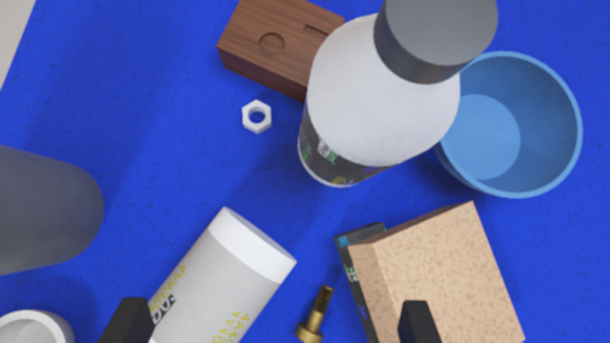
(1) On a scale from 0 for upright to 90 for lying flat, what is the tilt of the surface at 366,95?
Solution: 28 deg
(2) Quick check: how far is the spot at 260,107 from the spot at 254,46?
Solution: 41 millimetres
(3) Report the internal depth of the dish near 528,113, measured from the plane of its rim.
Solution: 37 millimetres
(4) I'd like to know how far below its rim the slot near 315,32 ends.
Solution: 3 millimetres
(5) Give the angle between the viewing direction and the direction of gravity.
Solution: 9 deg
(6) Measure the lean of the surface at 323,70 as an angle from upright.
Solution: 28 deg
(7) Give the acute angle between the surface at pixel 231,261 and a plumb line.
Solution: 84 deg
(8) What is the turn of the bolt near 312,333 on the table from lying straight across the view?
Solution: 66 deg
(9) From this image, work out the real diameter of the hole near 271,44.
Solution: 17 millimetres
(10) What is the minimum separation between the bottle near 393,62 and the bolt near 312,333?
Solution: 66 millimetres
